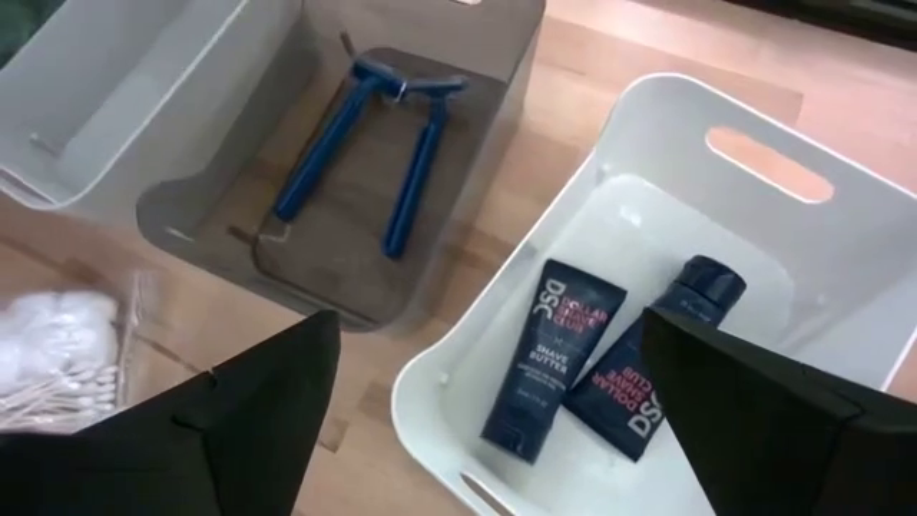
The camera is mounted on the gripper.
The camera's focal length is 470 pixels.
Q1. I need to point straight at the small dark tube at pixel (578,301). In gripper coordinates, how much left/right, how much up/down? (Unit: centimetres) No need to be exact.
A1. Move 5 cm to the right and 5 cm down.

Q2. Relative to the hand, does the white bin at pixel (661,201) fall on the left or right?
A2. Pretty sure it's right.

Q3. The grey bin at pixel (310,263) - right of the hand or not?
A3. no

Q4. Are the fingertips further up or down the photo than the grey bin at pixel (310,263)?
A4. In the photo, the fingertips appear further down.

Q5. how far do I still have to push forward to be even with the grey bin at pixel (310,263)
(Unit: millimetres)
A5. 165 mm in the pointing direction.

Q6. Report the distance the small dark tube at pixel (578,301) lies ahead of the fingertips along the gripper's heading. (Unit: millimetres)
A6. 127 mm from the fingertips.

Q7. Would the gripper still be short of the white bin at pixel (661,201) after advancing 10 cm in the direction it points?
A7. yes

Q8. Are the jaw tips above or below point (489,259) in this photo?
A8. The jaw tips appear below point (489,259) in the photo.

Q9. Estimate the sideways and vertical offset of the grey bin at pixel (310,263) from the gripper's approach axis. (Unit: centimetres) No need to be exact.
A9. To line the gripper up with the grey bin at pixel (310,263) in its own frame, it should move 10 cm to the left and 5 cm down.

